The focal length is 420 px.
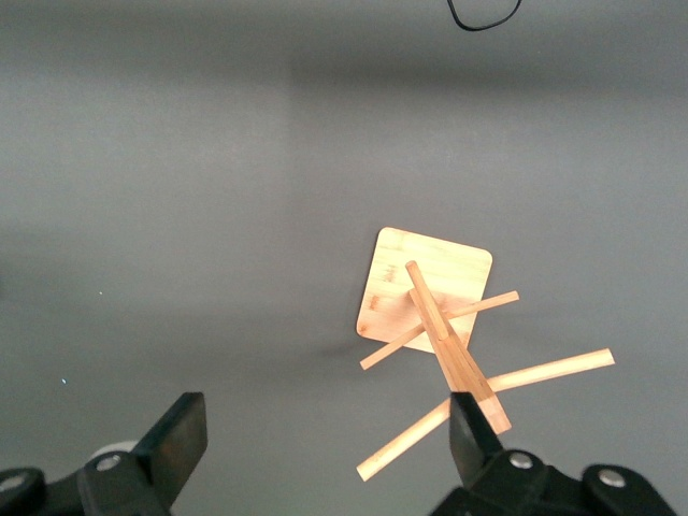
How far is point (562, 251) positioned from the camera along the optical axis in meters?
0.588

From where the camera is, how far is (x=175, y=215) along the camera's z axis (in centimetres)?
59.6

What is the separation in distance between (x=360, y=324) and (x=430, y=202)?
0.653 feet

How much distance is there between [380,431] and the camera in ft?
2.086

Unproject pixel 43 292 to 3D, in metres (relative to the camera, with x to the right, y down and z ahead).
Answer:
(-0.456, 0.050, 0.618)

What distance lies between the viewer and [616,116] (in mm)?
560

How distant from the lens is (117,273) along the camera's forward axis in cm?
61.1

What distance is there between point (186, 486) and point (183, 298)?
30.8 cm

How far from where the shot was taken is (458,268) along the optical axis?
0.586 meters

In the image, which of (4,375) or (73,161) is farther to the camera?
(4,375)

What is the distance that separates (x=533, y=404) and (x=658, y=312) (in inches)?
8.80

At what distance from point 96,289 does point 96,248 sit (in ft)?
0.202

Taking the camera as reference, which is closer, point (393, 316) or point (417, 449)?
point (393, 316)

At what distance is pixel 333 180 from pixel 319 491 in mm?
484

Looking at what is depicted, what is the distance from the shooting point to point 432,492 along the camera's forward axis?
649 millimetres

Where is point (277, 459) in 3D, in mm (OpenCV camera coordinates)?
(-108, 313, 647)

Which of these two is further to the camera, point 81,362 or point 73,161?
point 81,362

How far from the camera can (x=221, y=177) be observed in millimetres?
587

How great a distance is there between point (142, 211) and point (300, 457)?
441 millimetres

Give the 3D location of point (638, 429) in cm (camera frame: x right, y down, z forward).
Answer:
(44.1, 25.7, 62.4)

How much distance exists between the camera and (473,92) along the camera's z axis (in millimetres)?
561
